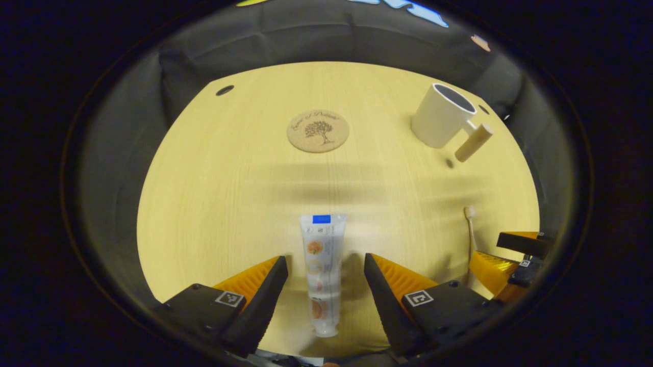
Compute the depth of the wooden desktop located at 229,174 in camera coordinates.
Answer: 22.5 cm
what's the real distance the cup located at 443,116 to the wooden desktop located at 229,174
Answer: 35.1 cm
Which is further into the scene, the point at 310,192 or the point at 426,294?
Answer: The point at 310,192
Depth-wise, the round cork coaster located at 317,130 or the point at 324,66: which comes first?
Answer: The round cork coaster located at 317,130
depth from camera for the cup located at 443,116
Answer: 18.2 cm
Which would the camera see as farther away: the point at 398,279 or the point at 427,148?
Answer: The point at 427,148
Need the closer of the point at 301,126 and the point at 259,283 to the camera.
Answer: The point at 259,283
